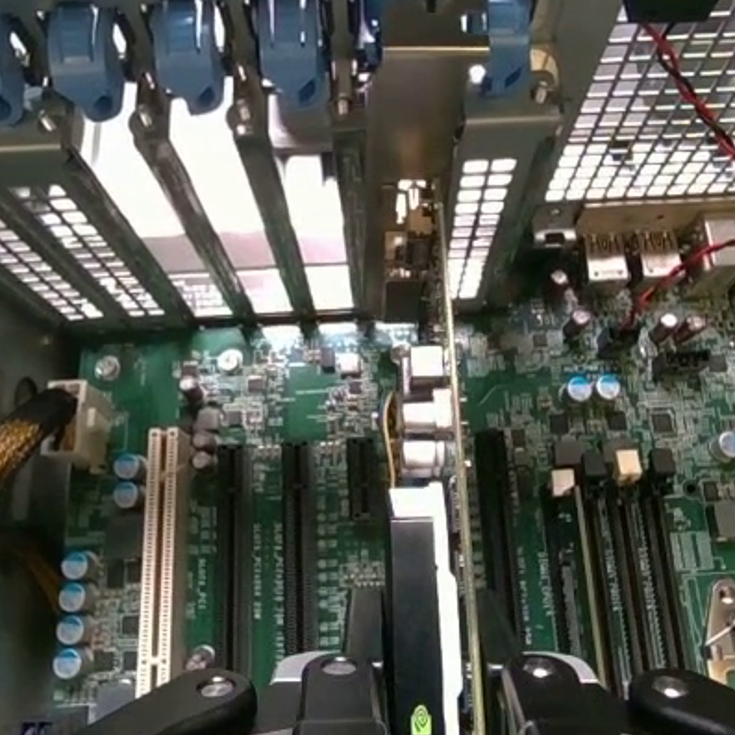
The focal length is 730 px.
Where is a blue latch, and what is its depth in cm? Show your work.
Position in the image: (187, 52)
Edge pixels: (155, 58), (219, 50)
Size in the image = √((219 - 155)² + (58 - 50)²) = 64 px
Physical size ≈ 1.2 cm
Distance from the camera = focal length × physical size / size in the image = 730 × 1.2 / 64 = 13.7 cm
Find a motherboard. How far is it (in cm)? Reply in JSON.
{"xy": [704, 439], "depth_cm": 23.3}
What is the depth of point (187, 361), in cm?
24.6
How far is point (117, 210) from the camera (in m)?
0.176
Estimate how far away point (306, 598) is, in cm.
21.7
